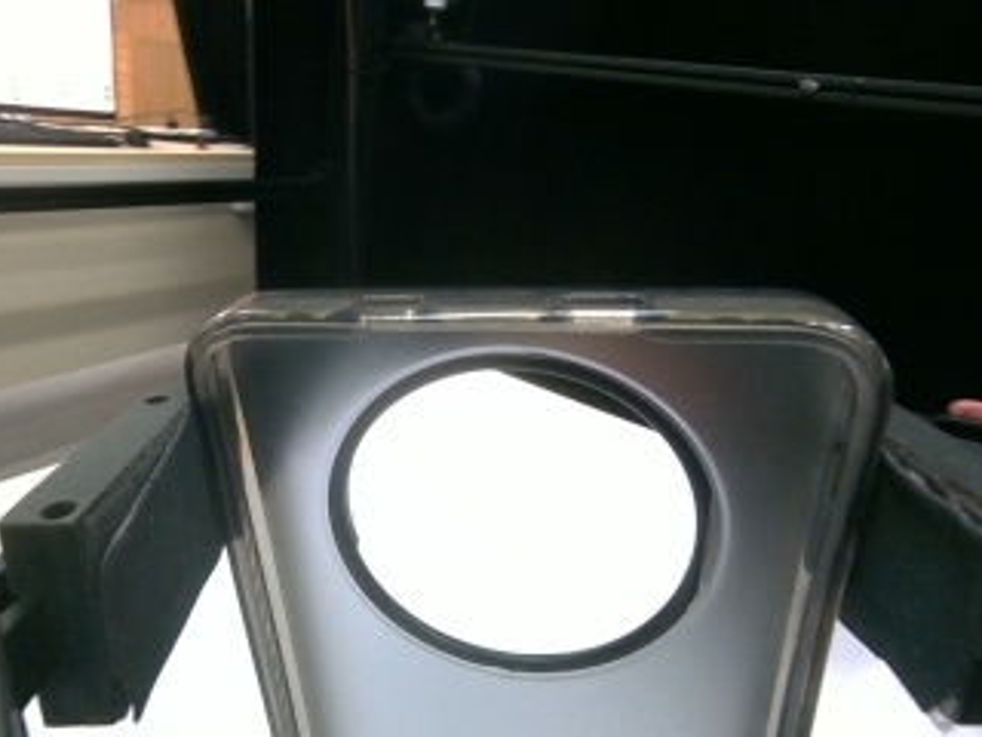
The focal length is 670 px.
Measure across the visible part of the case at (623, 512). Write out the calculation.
Real size ~ 7.6 cm
Opposite edges: (228, 512), (857, 512)
Apparent size = 857 - 228 = 629 px
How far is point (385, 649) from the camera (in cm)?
9.2
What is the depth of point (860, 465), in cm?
7.4
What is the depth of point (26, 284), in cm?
145.6
